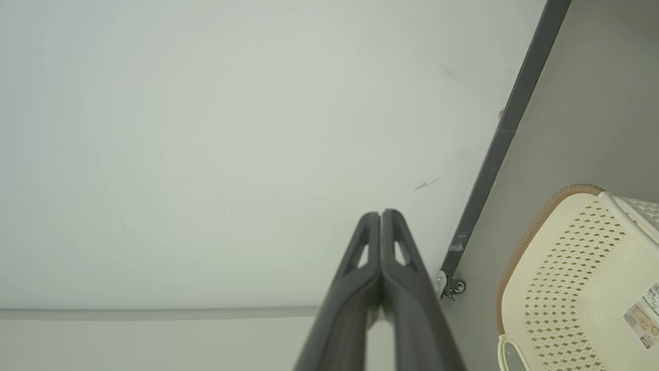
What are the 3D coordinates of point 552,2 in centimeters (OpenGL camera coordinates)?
(39.8, 32.9, -61.2)

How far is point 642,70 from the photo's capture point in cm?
46.7

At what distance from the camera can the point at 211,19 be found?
595 millimetres

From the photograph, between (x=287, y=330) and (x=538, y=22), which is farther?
(x=287, y=330)

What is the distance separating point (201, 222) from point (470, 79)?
64.7 centimetres

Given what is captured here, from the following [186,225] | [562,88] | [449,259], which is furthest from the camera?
[449,259]

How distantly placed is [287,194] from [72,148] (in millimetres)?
410

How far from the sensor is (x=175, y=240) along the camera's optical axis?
0.846 m

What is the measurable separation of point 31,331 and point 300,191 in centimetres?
73.9

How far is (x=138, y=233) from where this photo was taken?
82.5 centimetres

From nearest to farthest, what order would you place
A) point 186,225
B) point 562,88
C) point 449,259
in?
point 562,88
point 186,225
point 449,259

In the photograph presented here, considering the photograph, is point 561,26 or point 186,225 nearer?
point 561,26

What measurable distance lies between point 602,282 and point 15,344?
4.004 ft

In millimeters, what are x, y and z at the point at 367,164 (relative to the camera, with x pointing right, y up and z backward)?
(83, 45, -776)

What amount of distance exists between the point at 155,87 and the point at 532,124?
2.361ft

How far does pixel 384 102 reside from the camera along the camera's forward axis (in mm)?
698

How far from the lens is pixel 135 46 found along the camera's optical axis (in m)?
0.609

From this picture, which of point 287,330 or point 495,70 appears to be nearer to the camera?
point 495,70

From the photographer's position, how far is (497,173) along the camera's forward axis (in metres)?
0.819

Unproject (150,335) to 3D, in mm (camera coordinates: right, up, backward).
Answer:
(-449, -378, -904)

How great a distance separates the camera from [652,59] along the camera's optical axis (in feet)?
1.481

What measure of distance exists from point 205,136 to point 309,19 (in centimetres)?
29.1

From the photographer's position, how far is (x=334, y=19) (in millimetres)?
607
